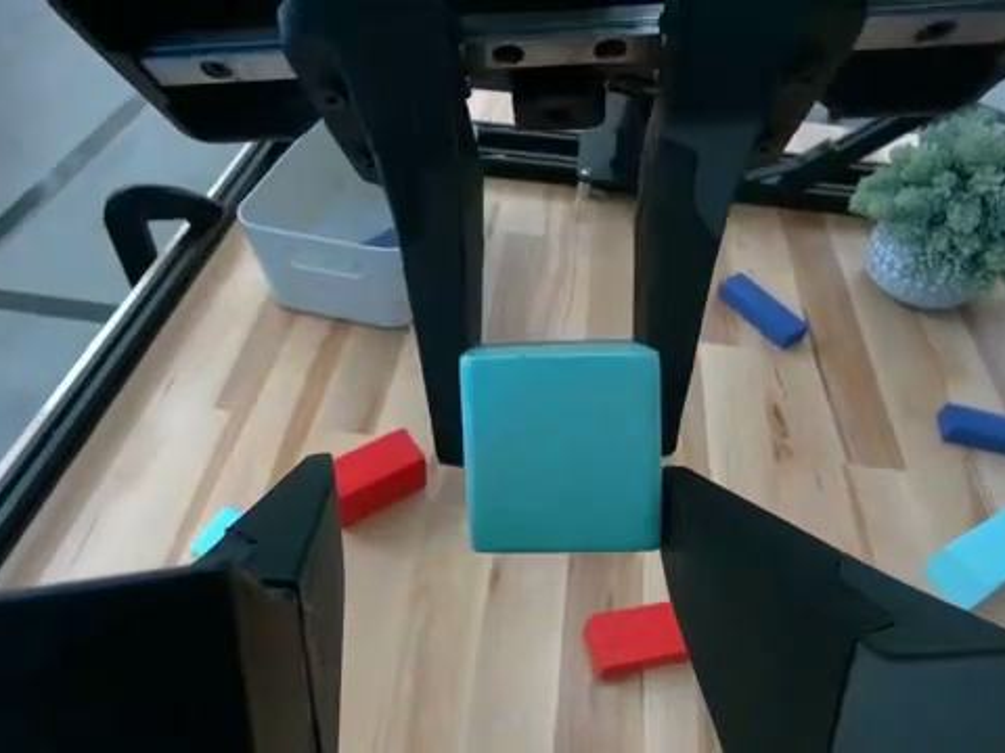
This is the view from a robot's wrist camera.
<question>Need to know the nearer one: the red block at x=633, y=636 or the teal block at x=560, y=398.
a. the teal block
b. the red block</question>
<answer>a. the teal block</answer>
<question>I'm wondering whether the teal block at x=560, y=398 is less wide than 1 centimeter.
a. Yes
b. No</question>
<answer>b. No</answer>
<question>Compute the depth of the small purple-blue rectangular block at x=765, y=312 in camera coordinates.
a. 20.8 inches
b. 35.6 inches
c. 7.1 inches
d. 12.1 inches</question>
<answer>a. 20.8 inches</answer>
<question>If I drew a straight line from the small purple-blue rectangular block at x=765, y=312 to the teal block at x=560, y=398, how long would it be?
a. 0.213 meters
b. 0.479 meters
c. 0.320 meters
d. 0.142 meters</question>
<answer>b. 0.479 meters</answer>
